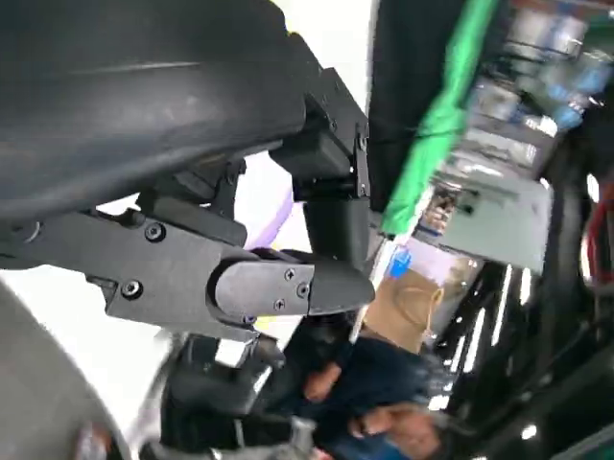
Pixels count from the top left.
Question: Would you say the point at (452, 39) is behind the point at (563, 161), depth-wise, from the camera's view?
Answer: no

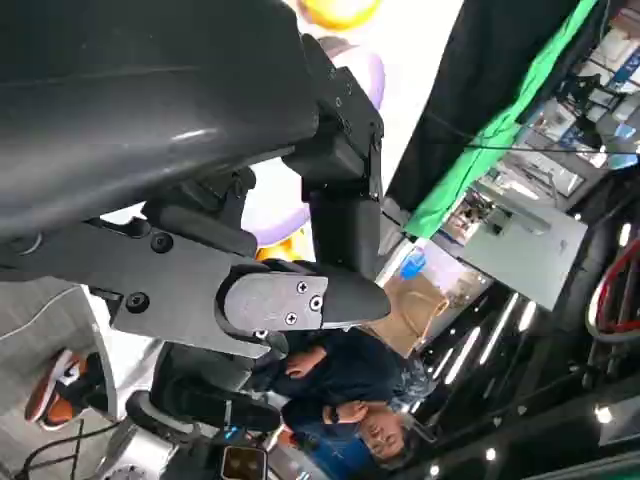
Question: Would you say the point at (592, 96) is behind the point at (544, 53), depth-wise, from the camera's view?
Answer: yes

